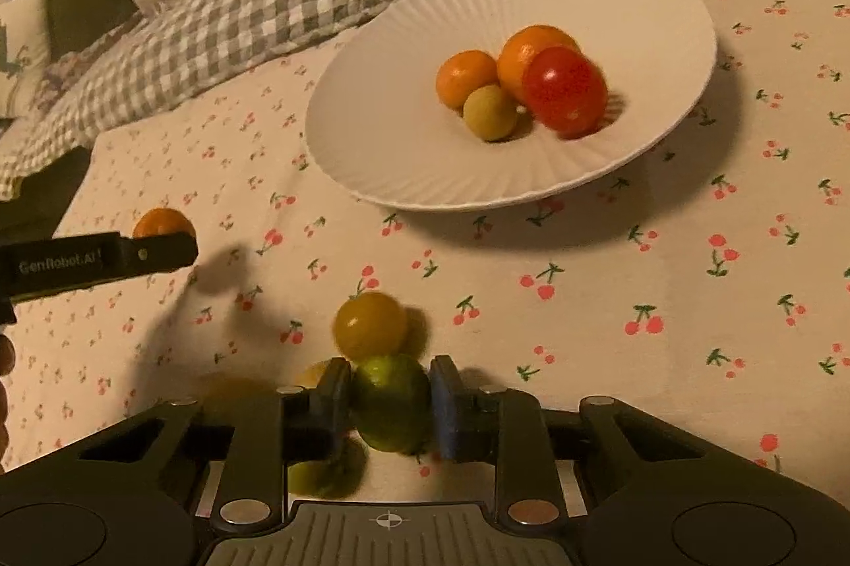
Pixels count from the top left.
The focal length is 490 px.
the green fruit seen at x=490, y=111 - width ... 1.0 inches
foreground pick, the white plate vs the green fruit seen at x=490, y=111 ... the green fruit
the yellow-green tomato seen at x=369, y=325 depth ... 7.2 inches
